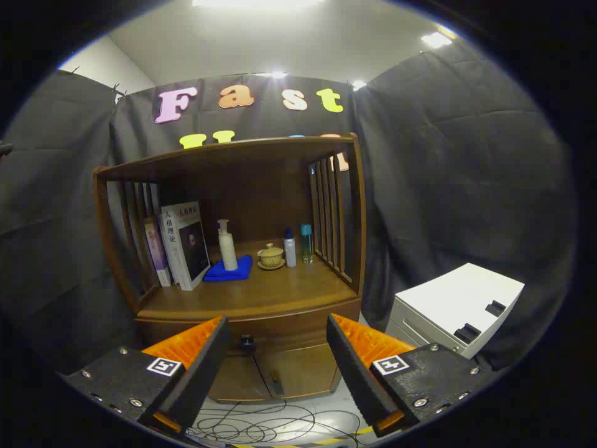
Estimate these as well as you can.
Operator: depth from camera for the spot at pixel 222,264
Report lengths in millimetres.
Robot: 616 millimetres
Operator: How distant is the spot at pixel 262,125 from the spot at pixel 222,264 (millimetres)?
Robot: 1117 millimetres
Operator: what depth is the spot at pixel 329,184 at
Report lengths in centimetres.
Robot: 52.4 centimetres
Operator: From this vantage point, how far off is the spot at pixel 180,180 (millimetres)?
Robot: 613 millimetres
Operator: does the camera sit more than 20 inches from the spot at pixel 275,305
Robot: No
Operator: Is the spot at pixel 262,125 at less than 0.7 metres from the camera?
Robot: No
